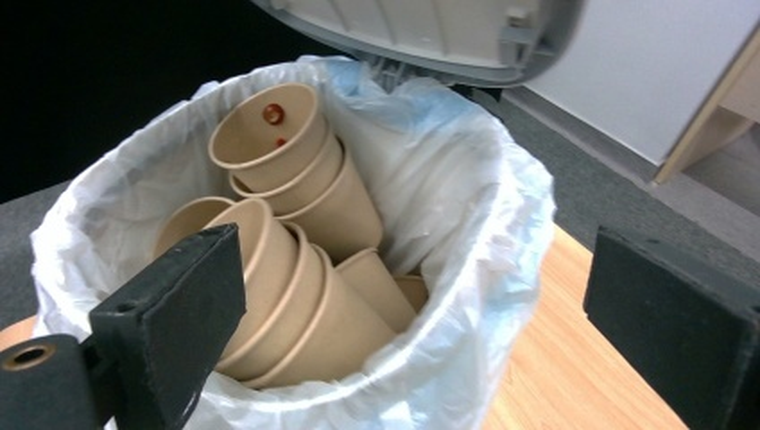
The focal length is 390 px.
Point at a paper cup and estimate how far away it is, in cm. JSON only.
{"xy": [267, 344], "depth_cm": 14.4}
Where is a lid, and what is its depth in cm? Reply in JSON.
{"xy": [474, 42], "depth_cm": 18.9}
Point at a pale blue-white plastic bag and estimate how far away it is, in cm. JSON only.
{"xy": [459, 187], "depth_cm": 23.5}
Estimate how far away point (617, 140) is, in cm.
144.4
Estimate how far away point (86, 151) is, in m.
1.320
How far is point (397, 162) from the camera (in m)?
0.261
